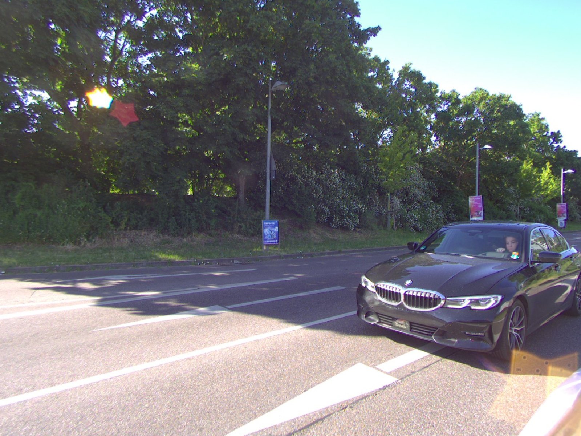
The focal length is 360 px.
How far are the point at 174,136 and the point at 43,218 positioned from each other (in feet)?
16.5

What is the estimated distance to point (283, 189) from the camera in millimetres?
19558

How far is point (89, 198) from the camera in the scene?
43.1 feet

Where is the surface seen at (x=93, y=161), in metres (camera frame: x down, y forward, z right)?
(-2.80, 18.03, -10.08)

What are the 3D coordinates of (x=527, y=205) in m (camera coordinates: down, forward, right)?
(-1.42, 41.70, 26.56)

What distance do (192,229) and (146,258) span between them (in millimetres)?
4076

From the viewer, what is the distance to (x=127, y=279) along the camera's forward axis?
323 inches

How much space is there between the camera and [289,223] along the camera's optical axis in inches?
729

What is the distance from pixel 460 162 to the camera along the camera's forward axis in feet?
113

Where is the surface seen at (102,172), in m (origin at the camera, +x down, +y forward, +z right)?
(-2.23, 18.09, -9.69)

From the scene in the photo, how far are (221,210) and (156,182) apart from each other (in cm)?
429

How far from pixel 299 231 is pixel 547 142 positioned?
45.5 metres

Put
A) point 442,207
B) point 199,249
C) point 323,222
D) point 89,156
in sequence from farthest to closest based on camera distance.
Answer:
point 442,207, point 323,222, point 89,156, point 199,249

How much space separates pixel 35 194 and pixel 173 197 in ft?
15.2

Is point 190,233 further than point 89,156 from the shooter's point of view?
No

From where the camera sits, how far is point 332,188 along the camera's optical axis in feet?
69.6

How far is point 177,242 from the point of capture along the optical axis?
1342 cm

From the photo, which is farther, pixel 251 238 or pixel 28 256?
pixel 251 238

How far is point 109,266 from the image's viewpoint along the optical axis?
32.3 feet

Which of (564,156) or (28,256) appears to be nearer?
(28,256)

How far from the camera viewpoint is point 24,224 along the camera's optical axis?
11307 mm

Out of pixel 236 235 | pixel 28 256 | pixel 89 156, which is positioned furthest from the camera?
pixel 89 156

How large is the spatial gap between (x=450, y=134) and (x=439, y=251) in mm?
26296
